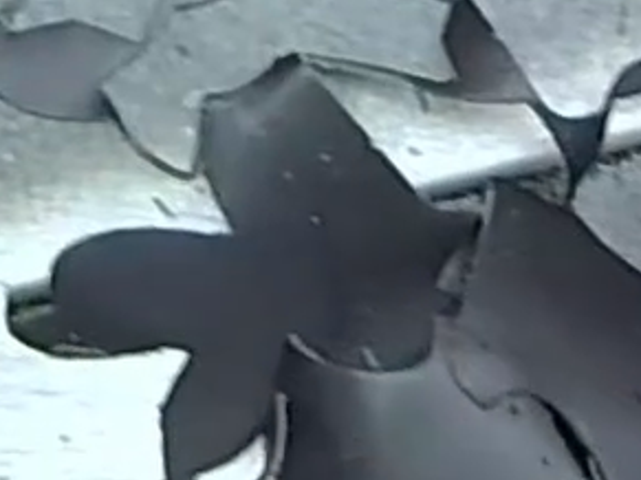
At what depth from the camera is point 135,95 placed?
1.654 ft

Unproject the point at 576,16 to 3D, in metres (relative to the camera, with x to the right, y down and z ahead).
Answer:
(0.100, -0.088, 0.532)

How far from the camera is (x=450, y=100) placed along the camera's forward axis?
0.52 meters

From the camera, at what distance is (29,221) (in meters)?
0.49

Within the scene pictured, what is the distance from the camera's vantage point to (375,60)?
0.52 metres

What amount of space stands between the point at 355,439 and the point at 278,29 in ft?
0.51

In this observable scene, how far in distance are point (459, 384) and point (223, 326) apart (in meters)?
0.09

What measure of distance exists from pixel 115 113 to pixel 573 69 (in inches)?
6.96

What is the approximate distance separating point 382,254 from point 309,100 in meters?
0.07

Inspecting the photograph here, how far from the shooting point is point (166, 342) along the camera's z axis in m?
0.50

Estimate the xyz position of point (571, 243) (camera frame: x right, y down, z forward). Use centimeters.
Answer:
(9.7, 0.1, 53.0)

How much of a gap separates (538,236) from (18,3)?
218 mm

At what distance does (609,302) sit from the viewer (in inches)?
20.43

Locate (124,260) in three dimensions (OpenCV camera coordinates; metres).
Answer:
(-0.072, 0.008, 0.497)

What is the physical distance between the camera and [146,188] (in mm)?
499

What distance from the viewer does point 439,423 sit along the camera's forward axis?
480 mm

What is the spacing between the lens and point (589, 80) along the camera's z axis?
52.5cm

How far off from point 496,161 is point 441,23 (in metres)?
0.06
